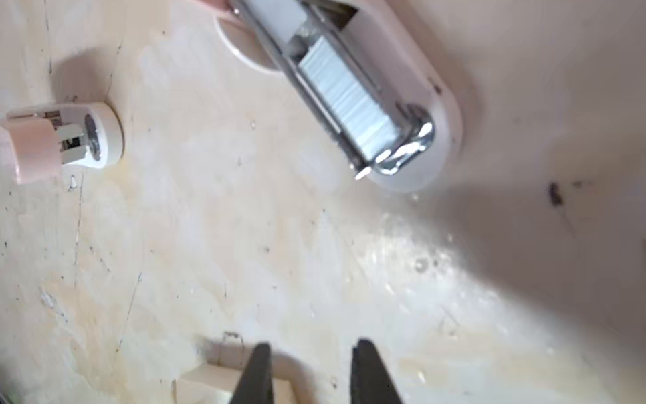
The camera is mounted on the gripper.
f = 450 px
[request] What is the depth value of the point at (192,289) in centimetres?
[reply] 19.4
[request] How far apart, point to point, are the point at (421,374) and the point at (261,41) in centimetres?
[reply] 9.4
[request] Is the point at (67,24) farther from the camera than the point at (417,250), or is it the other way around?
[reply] point at (67,24)
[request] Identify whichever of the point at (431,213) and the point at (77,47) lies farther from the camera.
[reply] point at (77,47)
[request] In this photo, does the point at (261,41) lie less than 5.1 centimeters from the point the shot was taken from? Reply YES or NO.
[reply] NO.
